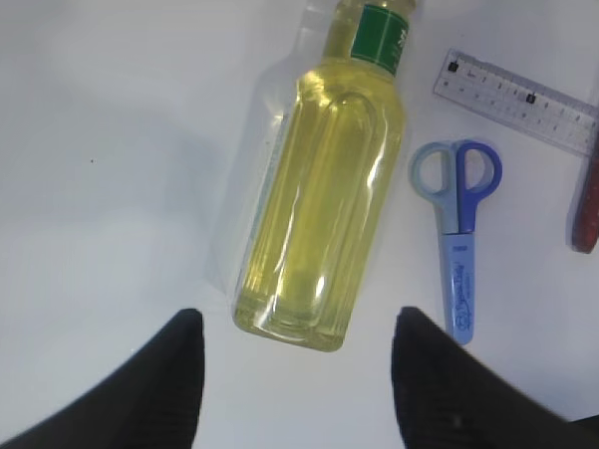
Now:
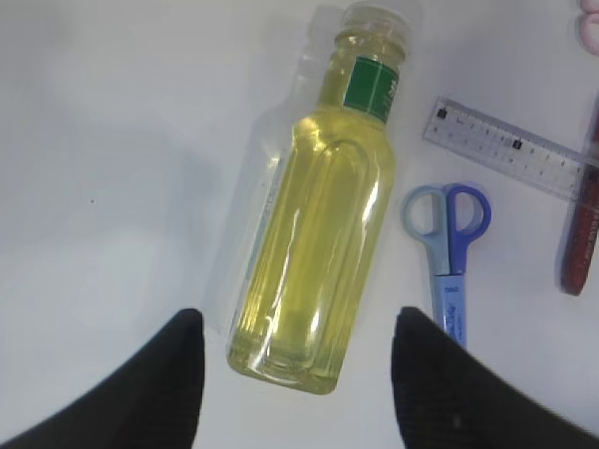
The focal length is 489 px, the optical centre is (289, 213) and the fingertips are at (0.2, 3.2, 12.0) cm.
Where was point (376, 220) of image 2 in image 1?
[383, 177]
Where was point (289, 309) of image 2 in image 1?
[294, 269]
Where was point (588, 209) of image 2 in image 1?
out of view
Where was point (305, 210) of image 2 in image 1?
[310, 167]
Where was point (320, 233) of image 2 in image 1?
[326, 191]
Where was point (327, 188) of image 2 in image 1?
[333, 144]
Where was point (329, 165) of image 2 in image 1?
[335, 121]
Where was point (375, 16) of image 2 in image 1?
out of view
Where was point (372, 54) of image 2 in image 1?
[380, 1]
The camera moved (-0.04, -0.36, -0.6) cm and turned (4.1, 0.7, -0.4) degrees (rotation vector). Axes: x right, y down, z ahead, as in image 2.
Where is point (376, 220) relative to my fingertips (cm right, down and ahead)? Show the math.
In image 1: (383, 177)
Lens distortion: small
Corrected for the turn = (383, 177) rotated by (-4.1, -0.7, 0.4) degrees = (377, 213)
Shift in y = 213 - 220 = -7 px, too small to triangulate
Depth ≈ 25.6 cm
Right of the camera = (x - centre x) × depth / focal length = (376 - 289) × 25.6 / 489 = 4.6 cm
Down from the camera = (y - centre y) × depth / focal length = (220 - 213) × 25.6 / 489 = 0.4 cm
From the fingertips = (right, down, depth) - fingertips = (4.6, 0.4, 25.6) - (0.2, 3.2, 12.0) = (4.4, -2.8, 13.6) cm
Would the fingertips close on that exact spot? no
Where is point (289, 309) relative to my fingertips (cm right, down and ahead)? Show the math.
In image 1: (294, 269)
Lens distortion: small
Corrected for the turn = (294, 269) rotated by (-4.1, -0.7, 0.4) degrees = (288, 305)
Shift in y = 305 - 309 = -4 px, too small to triangulate
Depth ≈ 24.3 cm
Right of the camera = (x - centre x) × depth / focal length = (289 - 289) × 24.3 / 489 = 0.0 cm
Down from the camera = (y - centre y) × depth / focal length = (309 - 213) × 24.3 / 489 = 4.8 cm
From the fingertips = (right, down, depth) - fingertips = (0.0, 4.8, 24.3) - (0.2, 3.2, 12.0) = (-0.2, 1.6, 12.3) cm
Would the fingertips close on that exact spot? no
